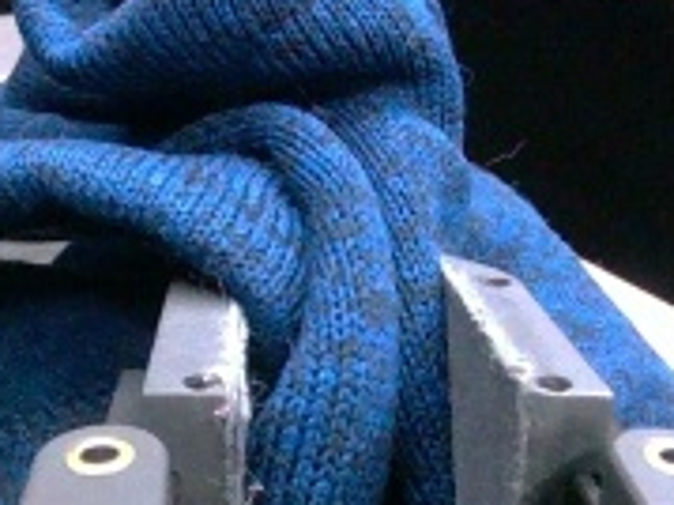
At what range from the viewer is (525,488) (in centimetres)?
7.6

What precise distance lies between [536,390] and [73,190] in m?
0.053

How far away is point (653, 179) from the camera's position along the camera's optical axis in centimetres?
98.9

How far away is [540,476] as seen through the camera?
76mm

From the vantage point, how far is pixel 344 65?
0.326 ft

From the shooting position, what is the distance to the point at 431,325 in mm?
96

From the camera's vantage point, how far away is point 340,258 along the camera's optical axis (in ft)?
0.298

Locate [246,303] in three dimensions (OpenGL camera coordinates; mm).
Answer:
(-10, -6, -89)

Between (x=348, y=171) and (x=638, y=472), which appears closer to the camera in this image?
(x=638, y=472)

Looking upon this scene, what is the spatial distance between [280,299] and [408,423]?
2.1 centimetres

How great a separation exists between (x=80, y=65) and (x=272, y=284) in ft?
0.123

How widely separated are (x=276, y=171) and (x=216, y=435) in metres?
0.036

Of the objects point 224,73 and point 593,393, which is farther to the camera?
point 224,73

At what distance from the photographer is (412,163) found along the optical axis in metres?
0.102

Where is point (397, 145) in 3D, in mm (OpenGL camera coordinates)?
(7, 13, -102)

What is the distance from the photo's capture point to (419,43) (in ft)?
0.336

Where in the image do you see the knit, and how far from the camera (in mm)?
(224, 201), 92 mm
